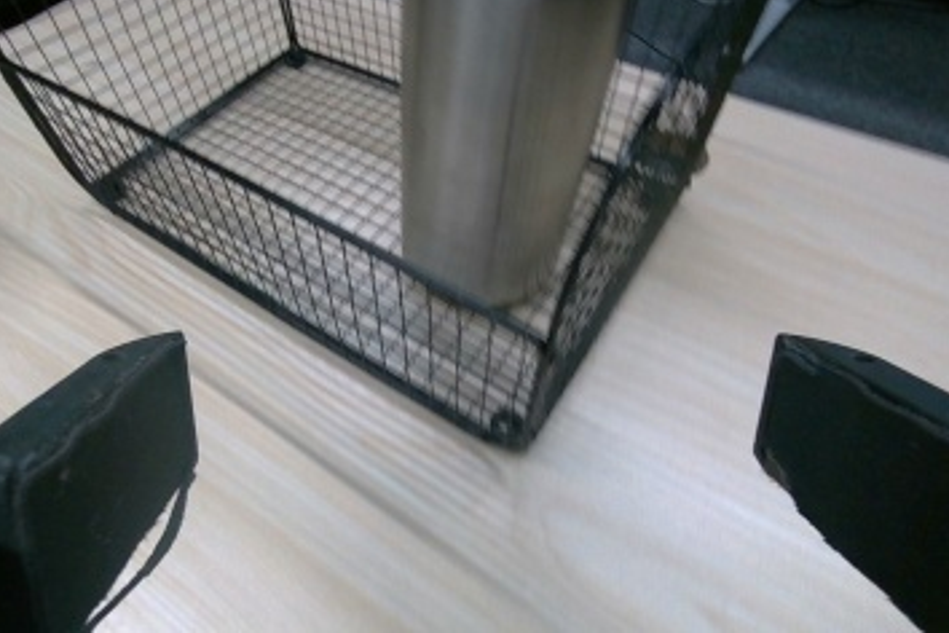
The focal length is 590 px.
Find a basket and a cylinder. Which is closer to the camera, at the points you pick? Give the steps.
Basket: at (207, 97), depth: about 44.4 cm
Cylinder: at (508, 49), depth: about 19.5 cm
Depths: 19.5 < 44.4
Closer: cylinder
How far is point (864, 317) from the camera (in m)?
0.31
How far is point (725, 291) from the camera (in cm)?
32.0
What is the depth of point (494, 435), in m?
0.27
